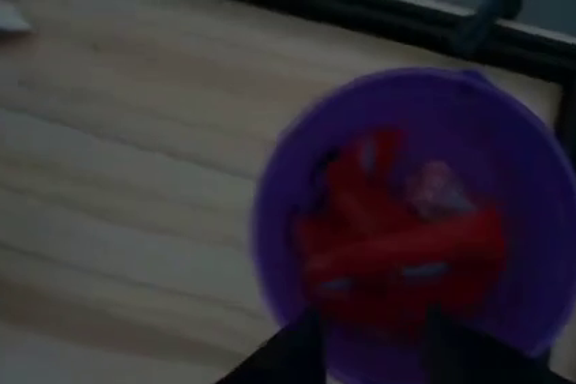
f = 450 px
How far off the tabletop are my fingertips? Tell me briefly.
The drop is 0.191 m.
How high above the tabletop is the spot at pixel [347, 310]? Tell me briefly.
It's 0.083 m up.
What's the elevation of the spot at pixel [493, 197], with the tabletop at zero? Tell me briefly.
It's 0.061 m up.
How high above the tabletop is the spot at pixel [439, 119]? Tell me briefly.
Its height is 0.086 m.
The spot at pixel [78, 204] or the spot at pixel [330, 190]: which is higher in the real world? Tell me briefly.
It's the spot at pixel [330, 190].
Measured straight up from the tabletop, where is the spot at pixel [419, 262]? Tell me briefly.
Its height is 0.073 m.
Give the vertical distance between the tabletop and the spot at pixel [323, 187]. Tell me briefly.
It's 0.071 m up.
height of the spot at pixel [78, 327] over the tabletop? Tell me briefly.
It's 0.000 m up.
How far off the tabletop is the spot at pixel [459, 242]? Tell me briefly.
It's 0.071 m up.
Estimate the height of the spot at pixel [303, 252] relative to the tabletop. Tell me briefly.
Its height is 0.085 m.
